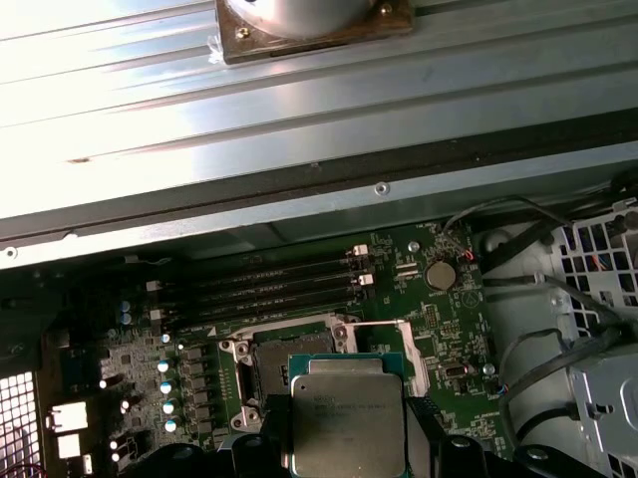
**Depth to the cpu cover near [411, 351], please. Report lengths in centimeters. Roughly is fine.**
28 cm from the camera.

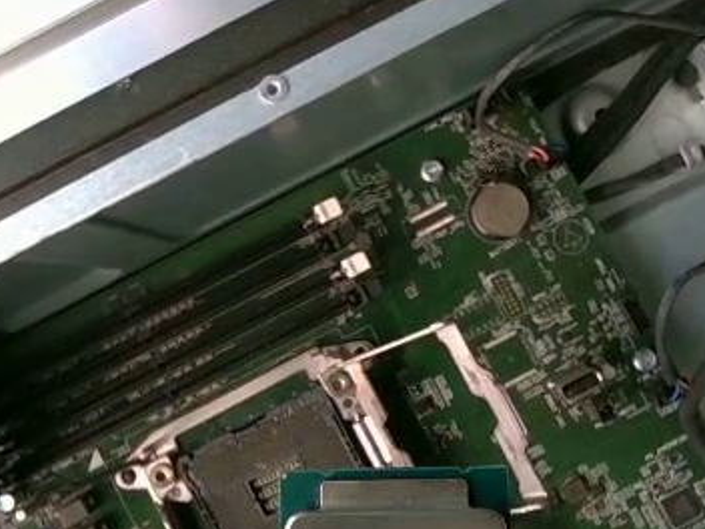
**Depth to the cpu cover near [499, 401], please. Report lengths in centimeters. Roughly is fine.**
28 cm from the camera.

